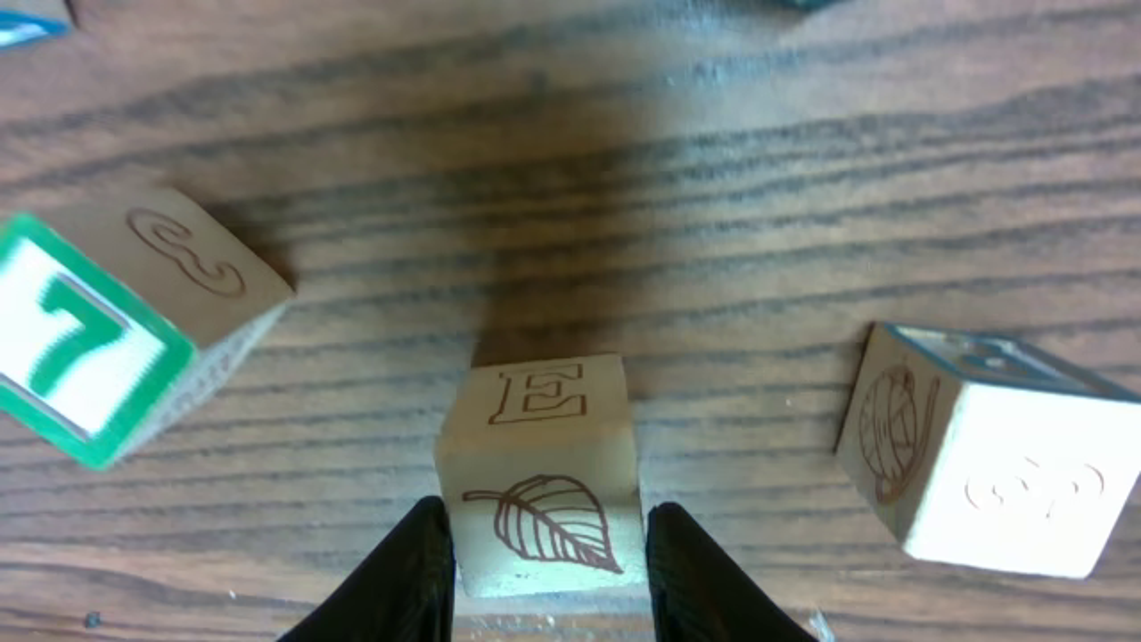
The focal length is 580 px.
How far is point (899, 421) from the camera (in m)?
0.097
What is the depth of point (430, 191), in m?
0.104
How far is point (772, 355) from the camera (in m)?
0.112
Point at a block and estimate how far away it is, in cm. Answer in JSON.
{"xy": [988, 448], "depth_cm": 8.5}
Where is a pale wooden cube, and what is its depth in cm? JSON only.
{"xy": [537, 455], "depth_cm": 8.5}
